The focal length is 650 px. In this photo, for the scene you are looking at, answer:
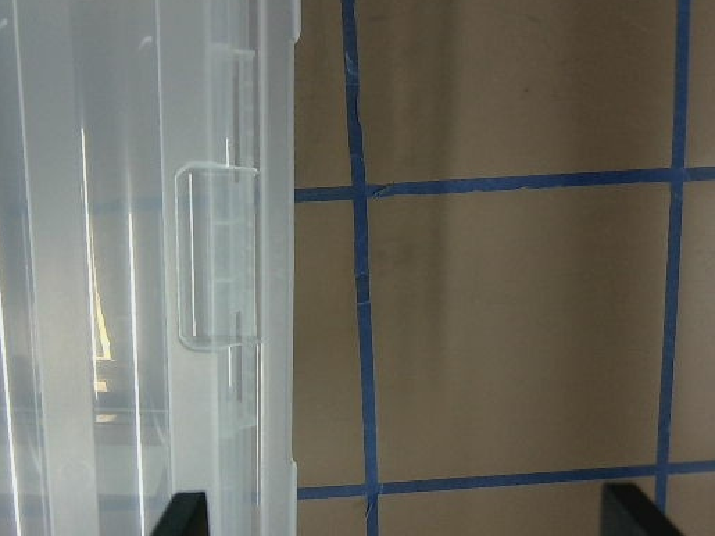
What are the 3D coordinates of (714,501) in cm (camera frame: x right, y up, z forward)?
(29.6, -19.5, 53.6)

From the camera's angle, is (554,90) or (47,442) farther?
(554,90)

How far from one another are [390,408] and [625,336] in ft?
0.628

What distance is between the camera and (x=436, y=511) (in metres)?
0.527

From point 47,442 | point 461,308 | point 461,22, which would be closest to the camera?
point 47,442

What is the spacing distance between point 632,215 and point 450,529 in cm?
28.9

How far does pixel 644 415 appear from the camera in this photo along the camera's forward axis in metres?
0.518

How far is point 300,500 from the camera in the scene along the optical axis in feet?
1.705

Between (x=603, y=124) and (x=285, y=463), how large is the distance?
0.332 m

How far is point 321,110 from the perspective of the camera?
462mm

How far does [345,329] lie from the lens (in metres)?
0.494

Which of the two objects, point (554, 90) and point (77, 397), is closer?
point (77, 397)

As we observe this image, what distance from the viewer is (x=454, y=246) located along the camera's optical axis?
485 mm

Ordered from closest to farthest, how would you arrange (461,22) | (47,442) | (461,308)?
1. (47,442)
2. (461,22)
3. (461,308)

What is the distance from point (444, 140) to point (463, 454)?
0.248 m

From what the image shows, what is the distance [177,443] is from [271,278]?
103 millimetres

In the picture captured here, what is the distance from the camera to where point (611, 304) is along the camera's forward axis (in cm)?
50.0

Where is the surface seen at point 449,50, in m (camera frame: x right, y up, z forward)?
(0.065, 0.154, 0.458)

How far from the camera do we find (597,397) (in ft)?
1.686

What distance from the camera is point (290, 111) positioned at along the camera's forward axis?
296mm

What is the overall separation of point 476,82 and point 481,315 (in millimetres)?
173

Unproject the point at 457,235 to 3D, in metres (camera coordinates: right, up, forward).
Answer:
(0.075, 0.024, 0.484)

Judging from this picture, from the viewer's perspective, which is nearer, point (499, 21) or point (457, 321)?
point (499, 21)
